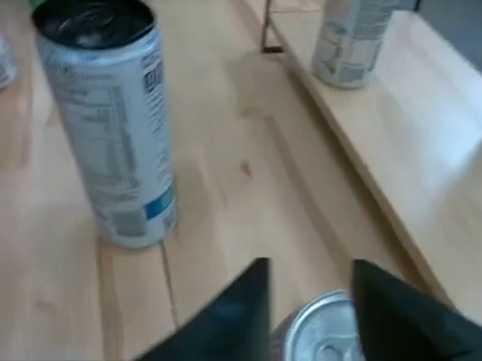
* **horizontal and vertical TCP correction for the silver can seen at (99,39):** 9.4 centimetres to the left, 6.6 centimetres up
* **horizontal and vertical TCP correction for the white can seen at (358,9):** 4.6 centimetres to the right, 9.5 centimetres up
* **jaw tips to the white can seen at (358,9) forward along the approach axis:** 25.4 centimetres
* **the silver can seen at (99,39) depth:** 17.9 centimetres
